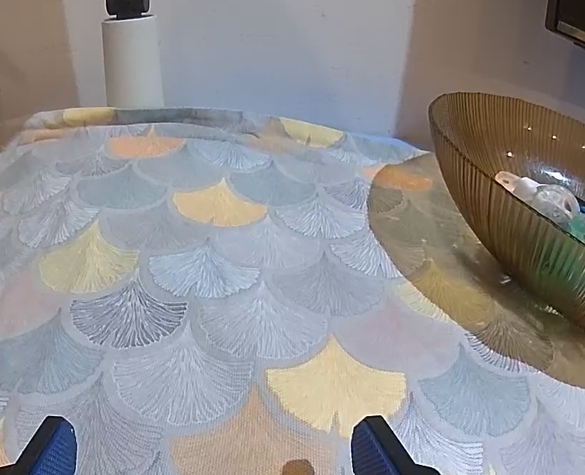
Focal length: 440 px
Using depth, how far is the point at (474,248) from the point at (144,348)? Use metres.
approximately 0.207 m
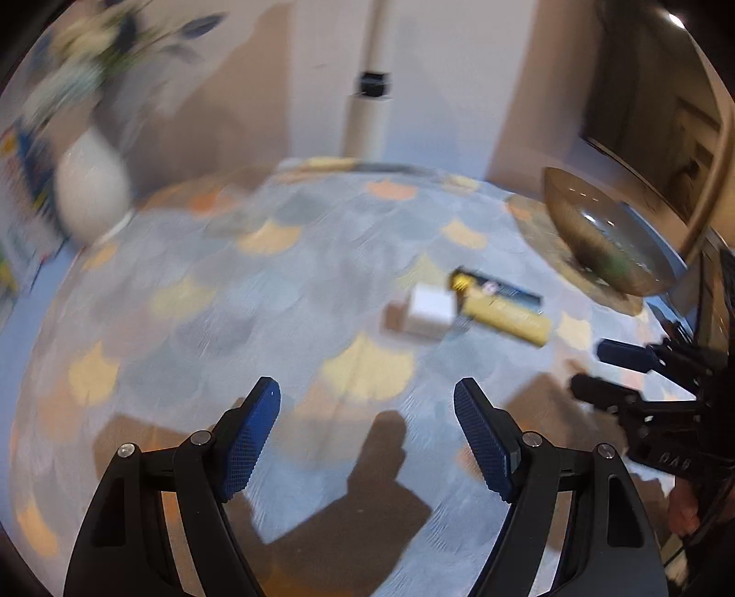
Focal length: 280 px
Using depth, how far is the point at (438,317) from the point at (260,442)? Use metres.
approximately 0.118 m
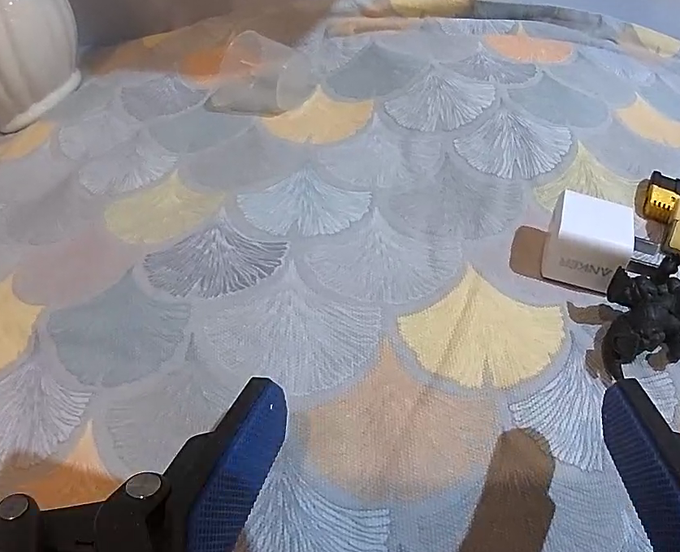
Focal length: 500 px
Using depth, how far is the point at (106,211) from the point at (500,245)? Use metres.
approximately 0.167 m
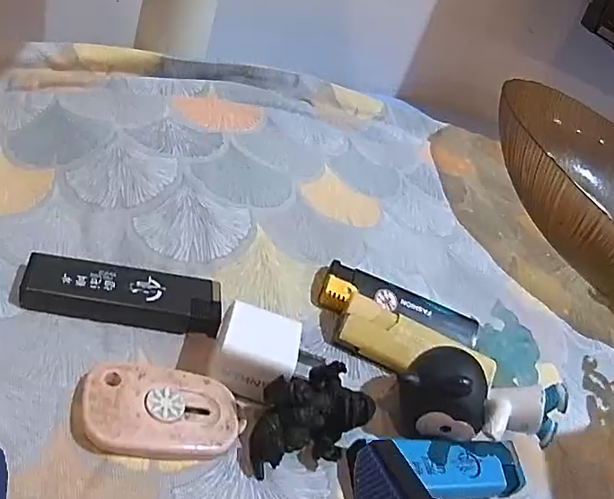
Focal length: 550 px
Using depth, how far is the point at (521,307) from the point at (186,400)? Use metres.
approximately 0.218 m
